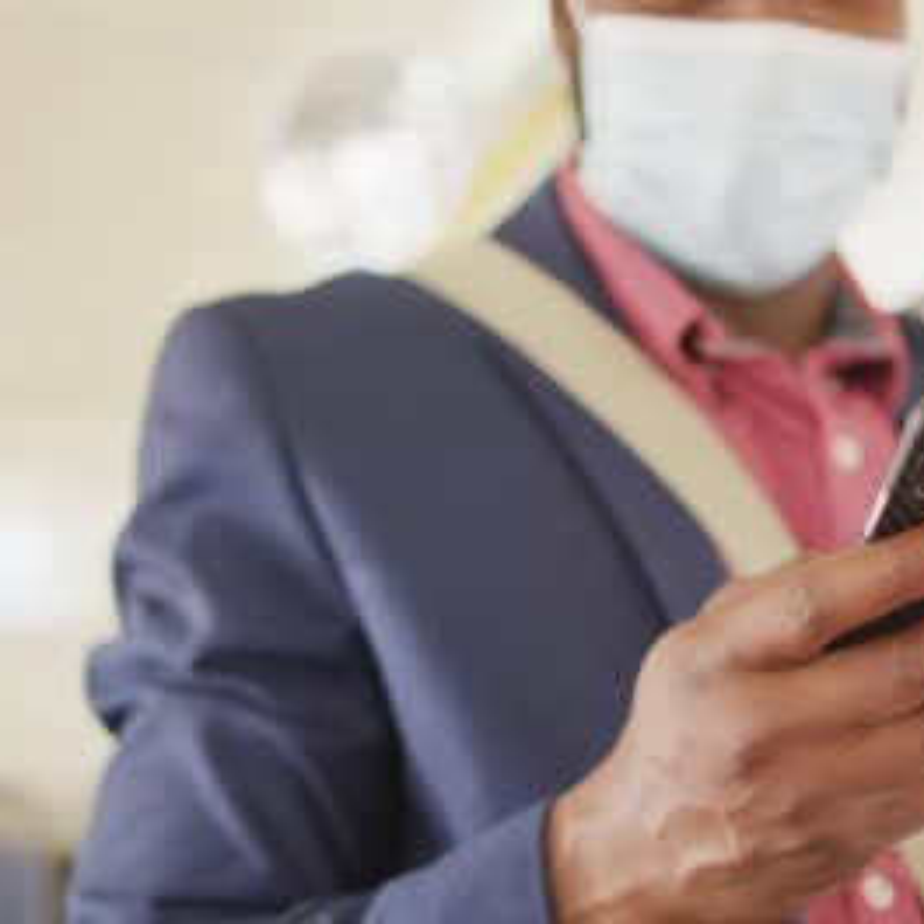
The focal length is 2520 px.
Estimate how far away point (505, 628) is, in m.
0.988
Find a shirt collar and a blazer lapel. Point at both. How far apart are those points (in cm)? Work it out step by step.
Shirt collar: pixel (705, 334), depth: about 109.9 cm
Blazer lapel: pixel (607, 453), depth: about 103.2 cm
Difference in the image plane: about 6.6 cm
Depth difference = 109.9 - 103.2 = 6.7 cm
Distance = sqrt(difference in the image plane^2 + depth difference^2) = sqrt(6.6^2 + 6.7^2) = 9.4 cm
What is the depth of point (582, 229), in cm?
115.1
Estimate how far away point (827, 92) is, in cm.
115.6
